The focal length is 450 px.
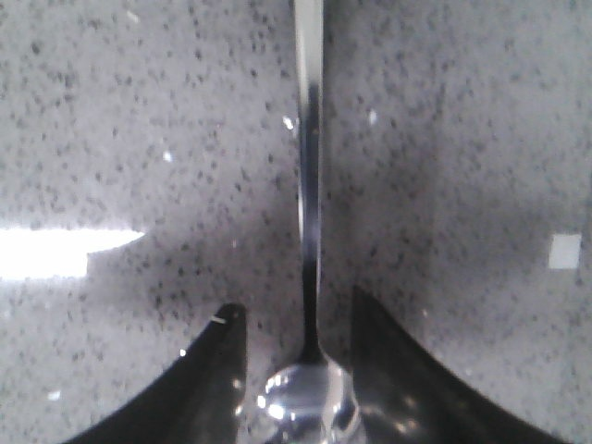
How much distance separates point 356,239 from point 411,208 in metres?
0.02

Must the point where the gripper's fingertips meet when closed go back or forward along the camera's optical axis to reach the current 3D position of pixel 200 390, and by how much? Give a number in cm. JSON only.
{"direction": "back", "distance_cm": 4.1}

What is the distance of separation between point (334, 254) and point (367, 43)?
6.6cm

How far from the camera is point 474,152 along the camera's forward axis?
5.89 inches

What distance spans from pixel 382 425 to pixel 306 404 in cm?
6.3

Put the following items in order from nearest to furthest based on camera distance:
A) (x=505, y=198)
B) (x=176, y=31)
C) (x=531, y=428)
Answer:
(x=531, y=428) → (x=176, y=31) → (x=505, y=198)

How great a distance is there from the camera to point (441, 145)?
148 mm

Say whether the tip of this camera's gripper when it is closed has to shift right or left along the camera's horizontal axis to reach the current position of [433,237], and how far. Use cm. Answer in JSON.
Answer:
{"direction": "right", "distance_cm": 4.4}

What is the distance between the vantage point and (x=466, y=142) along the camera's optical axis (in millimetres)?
149

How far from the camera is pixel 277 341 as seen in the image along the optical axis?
150 mm

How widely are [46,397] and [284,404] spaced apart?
74 millimetres

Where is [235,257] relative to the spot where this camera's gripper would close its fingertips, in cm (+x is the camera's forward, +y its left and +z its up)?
(2.7, 2.1, 1.7)

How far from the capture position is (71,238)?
0.14 m

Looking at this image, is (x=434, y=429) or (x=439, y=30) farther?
(x=439, y=30)

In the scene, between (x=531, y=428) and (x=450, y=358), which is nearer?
(x=531, y=428)

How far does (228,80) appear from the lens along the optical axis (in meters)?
0.14

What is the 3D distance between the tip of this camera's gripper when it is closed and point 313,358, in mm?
32

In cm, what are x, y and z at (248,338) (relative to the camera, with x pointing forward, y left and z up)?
(14.8, 1.5, -4.1)

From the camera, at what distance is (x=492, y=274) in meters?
0.16

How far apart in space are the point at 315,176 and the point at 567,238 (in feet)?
0.30

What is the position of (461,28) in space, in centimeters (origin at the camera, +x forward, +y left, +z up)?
(14.2, -5.2, 5.7)

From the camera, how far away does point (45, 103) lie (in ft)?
0.42

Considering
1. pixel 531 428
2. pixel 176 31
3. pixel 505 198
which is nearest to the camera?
pixel 531 428

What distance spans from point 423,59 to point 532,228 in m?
0.07

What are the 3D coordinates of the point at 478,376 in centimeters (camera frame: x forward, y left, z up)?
(16.3, -6.6, -5.9)

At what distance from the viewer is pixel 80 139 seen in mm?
131

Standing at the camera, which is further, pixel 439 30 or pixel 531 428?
pixel 439 30
